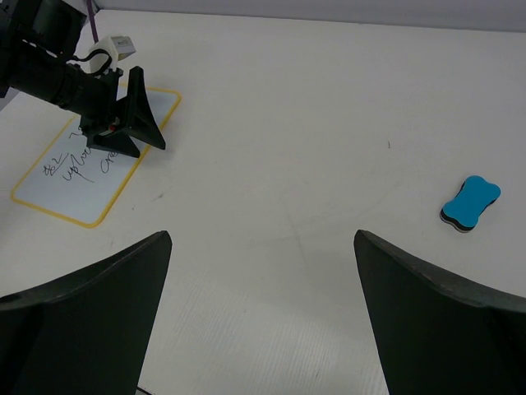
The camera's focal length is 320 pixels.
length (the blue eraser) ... 71 millimetres.
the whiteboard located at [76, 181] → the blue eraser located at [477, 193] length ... 605 millimetres.
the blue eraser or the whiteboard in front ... The blue eraser.
